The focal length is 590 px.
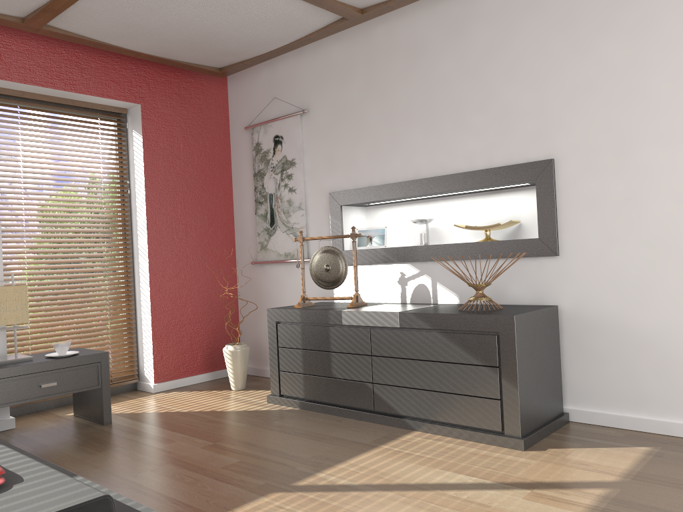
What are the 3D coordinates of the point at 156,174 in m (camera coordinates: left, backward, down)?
(1.37, -4.38, -0.61)

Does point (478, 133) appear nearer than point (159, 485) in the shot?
No

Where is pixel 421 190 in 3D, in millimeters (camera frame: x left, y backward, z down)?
(-490, -3640, -404)

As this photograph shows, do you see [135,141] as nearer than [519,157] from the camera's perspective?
No

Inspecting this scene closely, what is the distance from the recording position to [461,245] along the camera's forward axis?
11.4 ft

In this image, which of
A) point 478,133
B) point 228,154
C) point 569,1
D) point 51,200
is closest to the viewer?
point 569,1

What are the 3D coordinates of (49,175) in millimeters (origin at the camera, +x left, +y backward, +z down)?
(1997, -4039, -549)

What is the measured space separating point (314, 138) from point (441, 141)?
107 cm

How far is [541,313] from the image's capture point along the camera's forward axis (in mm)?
2891

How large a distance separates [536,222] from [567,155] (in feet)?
1.64

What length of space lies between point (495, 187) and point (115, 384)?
2.95 m

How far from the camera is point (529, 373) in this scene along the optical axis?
9.09 feet

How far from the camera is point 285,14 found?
3.48 metres

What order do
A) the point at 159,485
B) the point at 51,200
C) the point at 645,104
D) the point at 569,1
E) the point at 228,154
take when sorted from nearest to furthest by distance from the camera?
the point at 159,485
the point at 645,104
the point at 569,1
the point at 51,200
the point at 228,154

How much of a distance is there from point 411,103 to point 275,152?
1.26 m

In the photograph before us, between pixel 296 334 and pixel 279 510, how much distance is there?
5.09 feet

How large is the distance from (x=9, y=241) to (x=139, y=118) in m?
1.25

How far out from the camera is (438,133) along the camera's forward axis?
3.57 m

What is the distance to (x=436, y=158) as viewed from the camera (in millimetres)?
3582

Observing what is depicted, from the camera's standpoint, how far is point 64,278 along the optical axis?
158 inches

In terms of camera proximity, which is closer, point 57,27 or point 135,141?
point 57,27

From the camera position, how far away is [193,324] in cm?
456

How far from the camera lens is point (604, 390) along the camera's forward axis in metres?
2.97
